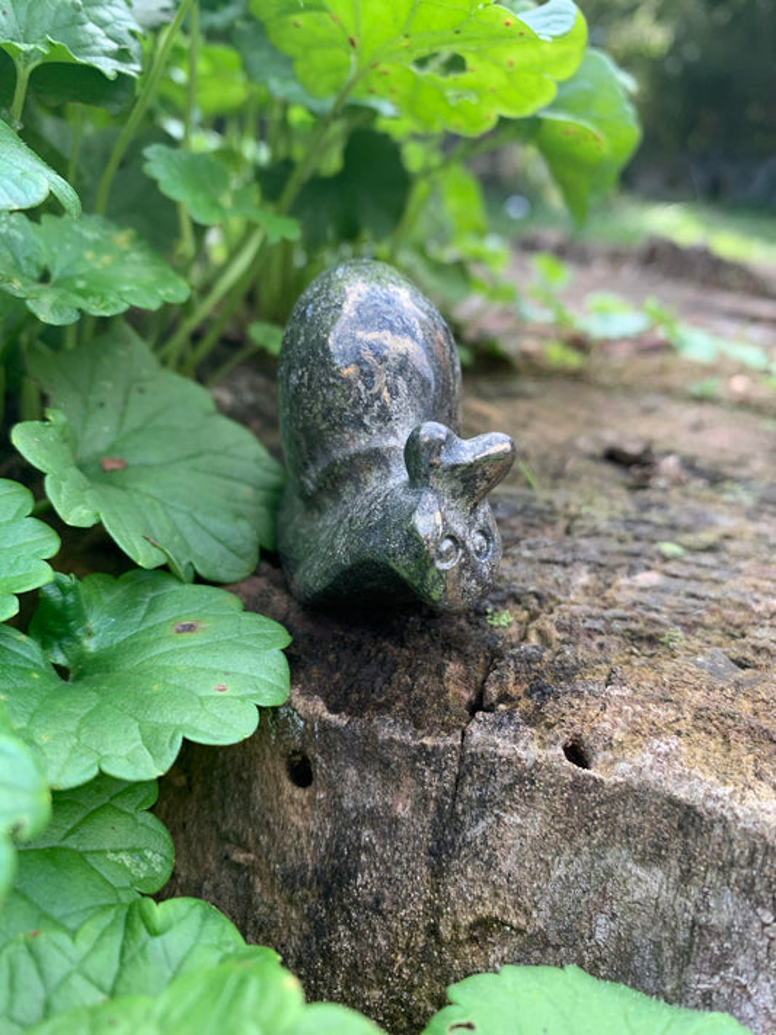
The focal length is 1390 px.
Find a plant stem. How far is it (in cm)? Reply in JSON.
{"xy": [249, 246], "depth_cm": 31.6}
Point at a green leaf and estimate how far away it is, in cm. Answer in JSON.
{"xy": [149, 459], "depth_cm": 26.1}
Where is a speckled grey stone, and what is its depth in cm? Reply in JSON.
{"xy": [380, 450], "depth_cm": 23.1}
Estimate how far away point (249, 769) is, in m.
0.23
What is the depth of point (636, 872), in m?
0.21
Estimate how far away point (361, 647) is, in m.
0.23
